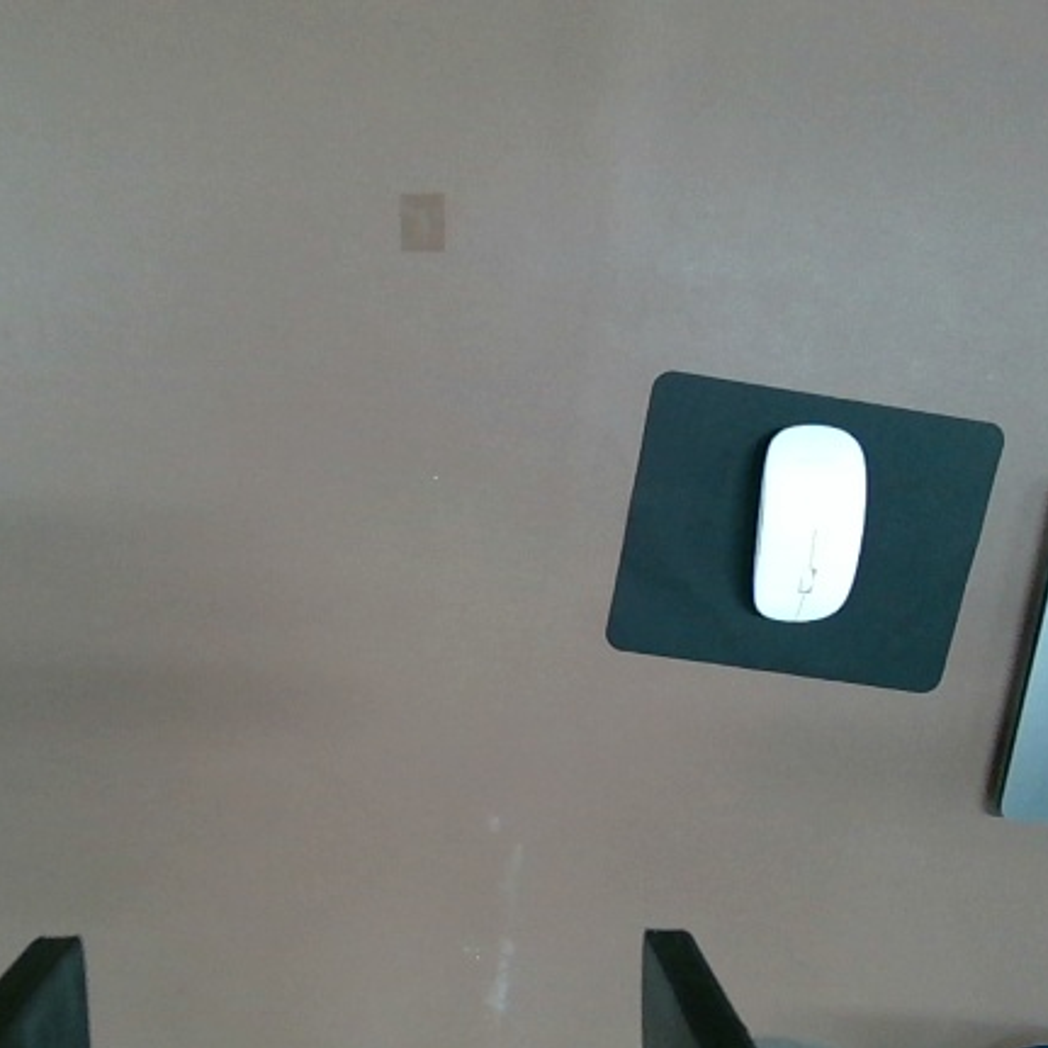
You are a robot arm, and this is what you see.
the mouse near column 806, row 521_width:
61 millimeters
